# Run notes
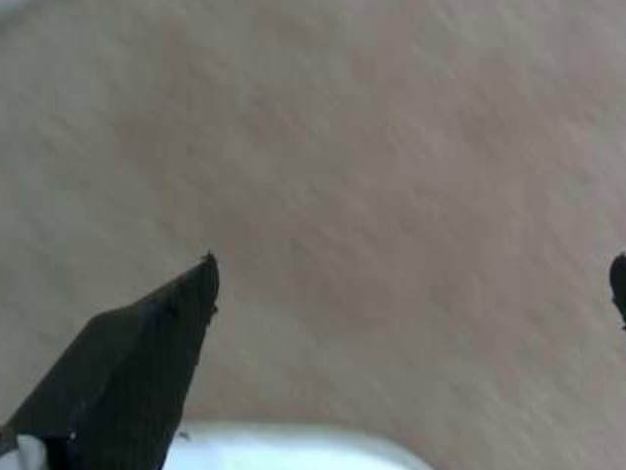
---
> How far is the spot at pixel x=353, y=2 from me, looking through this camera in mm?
388
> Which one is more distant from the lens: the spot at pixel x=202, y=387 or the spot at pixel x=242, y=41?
spot at pixel x=242, y=41
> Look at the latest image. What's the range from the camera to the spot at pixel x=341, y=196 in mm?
352
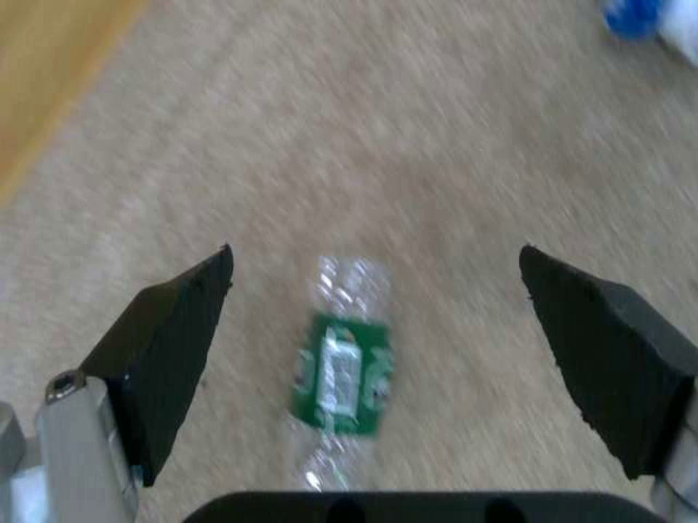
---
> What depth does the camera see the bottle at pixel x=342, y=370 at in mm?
198
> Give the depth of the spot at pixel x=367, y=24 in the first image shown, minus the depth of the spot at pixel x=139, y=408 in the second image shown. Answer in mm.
314
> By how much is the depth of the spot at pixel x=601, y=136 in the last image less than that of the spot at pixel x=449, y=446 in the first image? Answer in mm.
92
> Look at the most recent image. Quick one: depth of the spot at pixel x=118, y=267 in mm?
335
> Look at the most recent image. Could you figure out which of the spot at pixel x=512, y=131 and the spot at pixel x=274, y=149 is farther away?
spot at pixel x=274, y=149
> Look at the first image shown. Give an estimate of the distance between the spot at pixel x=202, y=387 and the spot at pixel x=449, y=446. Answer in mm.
165
